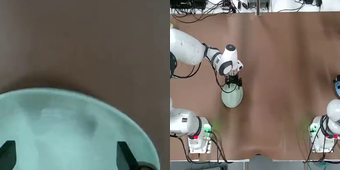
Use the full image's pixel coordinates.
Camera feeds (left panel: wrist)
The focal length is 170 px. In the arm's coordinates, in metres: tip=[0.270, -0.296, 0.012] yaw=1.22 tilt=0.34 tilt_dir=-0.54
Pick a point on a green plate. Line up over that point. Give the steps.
Green plate: pixel (63, 130)
Spot straight below the gripper: (69, 130)
Gap right in the picture ≈ -0.006 m
Gap up in the picture ≈ 0.000 m
Picture right, in the arm's axes = (cos(yaw), sin(yaw)) = (cos(1.22), sin(1.22)) = (0.344, 0.939)
Picture up, in the arm's axes = (-sin(yaw), cos(yaw)) = (-0.939, 0.344)
Move = gap right × picture right + gap up × picture up = -0.006 × (0.344, 0.939) + 0.000 × (-0.939, 0.344) = (-0.002, -0.006) m
Target = tip + move = (0.270, -0.296) + (-0.002, -0.006) = (0.268, -0.302) m
Length of the move = √((-0.002)² + (-0.006)²) = 0.006 m
Lined up already (within 0.02 m)? 0.006 < 0.02, so yes
